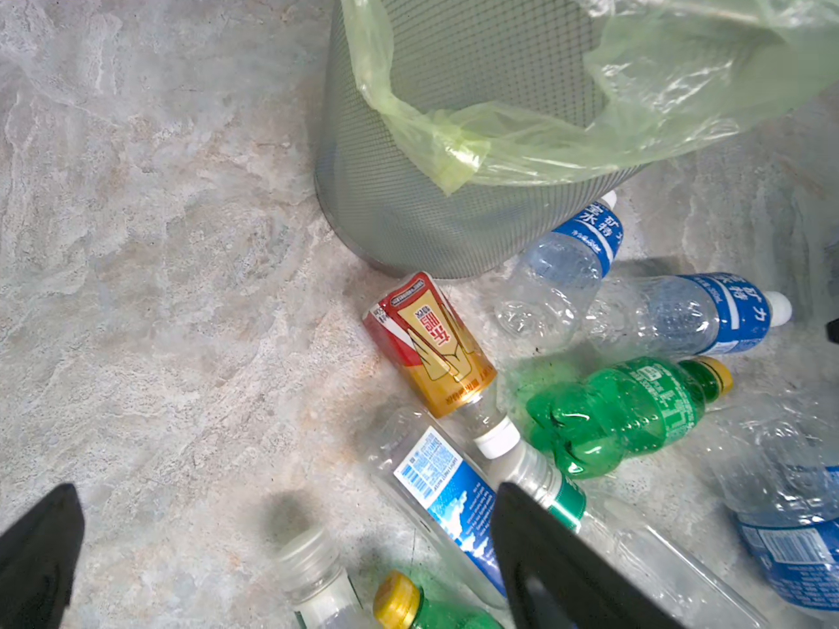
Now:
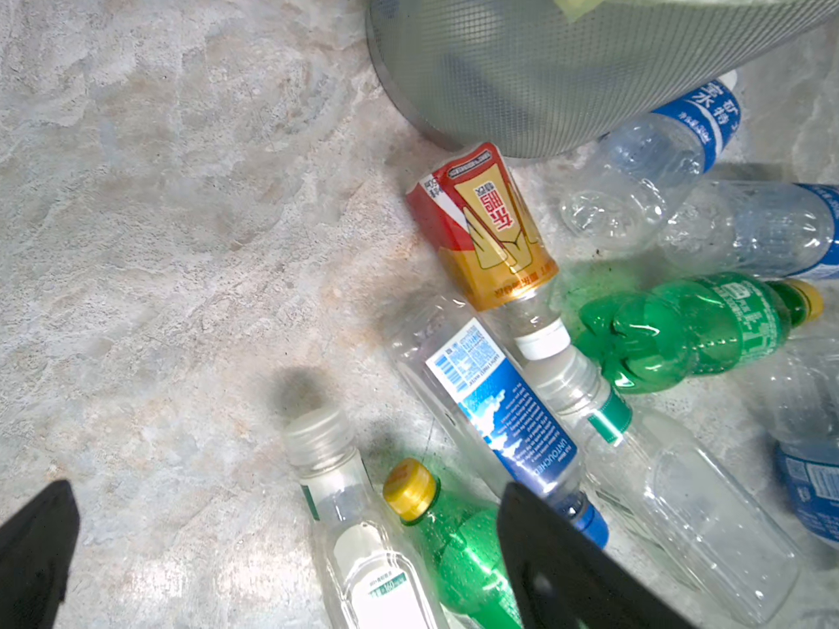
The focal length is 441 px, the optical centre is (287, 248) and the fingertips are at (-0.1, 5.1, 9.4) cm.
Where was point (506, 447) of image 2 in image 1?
[476, 548]
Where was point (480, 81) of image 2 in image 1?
[407, 225]
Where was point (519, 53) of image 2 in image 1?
[432, 203]
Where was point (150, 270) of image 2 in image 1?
[145, 414]
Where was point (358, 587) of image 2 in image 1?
out of view
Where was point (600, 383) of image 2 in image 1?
[552, 473]
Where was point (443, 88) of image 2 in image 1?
[379, 231]
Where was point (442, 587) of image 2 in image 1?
out of view
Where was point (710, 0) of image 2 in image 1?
[532, 182]
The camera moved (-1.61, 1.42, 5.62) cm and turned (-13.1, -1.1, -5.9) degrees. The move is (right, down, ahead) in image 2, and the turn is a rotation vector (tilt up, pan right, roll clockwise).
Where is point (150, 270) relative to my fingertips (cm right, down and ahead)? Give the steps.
In image 1: (145, 414)
Lens distortion: small, but non-square pixels can throw off triangulation
Estimated depth ≈ 30.4 cm
Right of the camera = (x − centre x) × depth ÷ focal length = (150 − 287) × 30.4 ÷ 441 = -9.4 cm
Down from the camera = (y − centre y) × depth ÷ focal length = (270 − 248) × 30.4 ÷ 441 = 1.5 cm
From the fingertips = (right, down, depth) − fingertips = (-9.4, 1.5, 30.4) − (-0.1, 5.1, 9.4) = (-9.3, -3.6, 21.0) cm
Between the fingers? no
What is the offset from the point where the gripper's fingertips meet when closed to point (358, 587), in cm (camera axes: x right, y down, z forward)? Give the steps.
In image 1: out of view, so can't triangulate
Estimated depth ≈ 22.7 cm
Right of the camera ≈ 3.7 cm
Down from the camera ≈ 16.3 cm
From the fingertips = (right, down, depth) − fingertips = (3.7, 16.3, 22.7) − (-0.1, 5.1, 9.4) = (3.8, 11.2, 13.3) cm
Between the fingers? no
